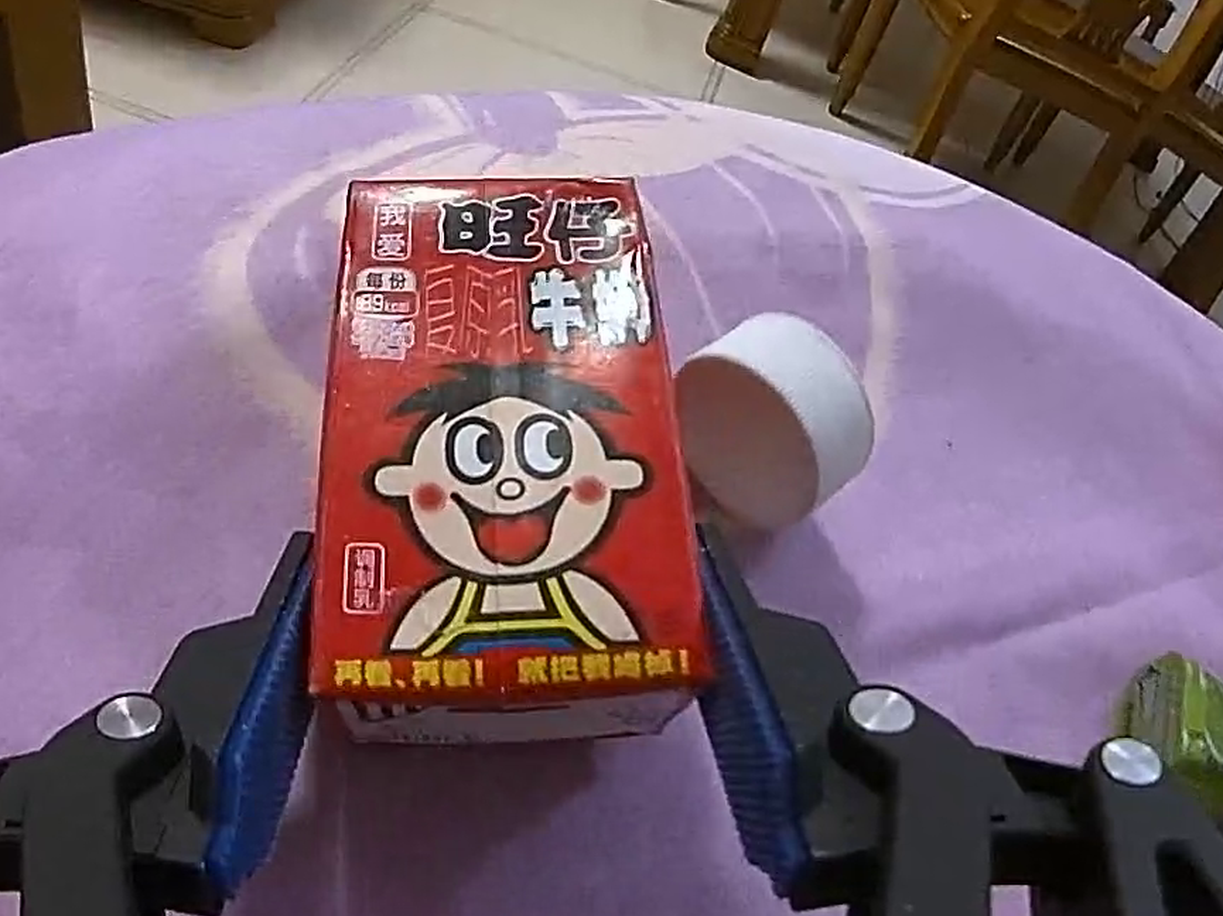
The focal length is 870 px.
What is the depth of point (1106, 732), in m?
0.14
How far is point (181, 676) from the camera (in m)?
0.09
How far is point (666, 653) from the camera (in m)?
0.10
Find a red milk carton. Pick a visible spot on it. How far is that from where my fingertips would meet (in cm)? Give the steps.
Where the fingertips would meet: at (506, 565), depth ≈ 13.1 cm
Red milk carton: at (506, 563), depth ≈ 11.2 cm
Ahead = object depth − fingertip depth = 11.2 − 13.1 = -1.9 cm
Right of the fingertips ≈ 0.0 cm
Down from the fingertips ≈ -0.5 cm
Straight-line distance = √(ahead² + right² + down²) = √((-1.9)² + 0.0² + (-0.5)²) = 2.0 cm
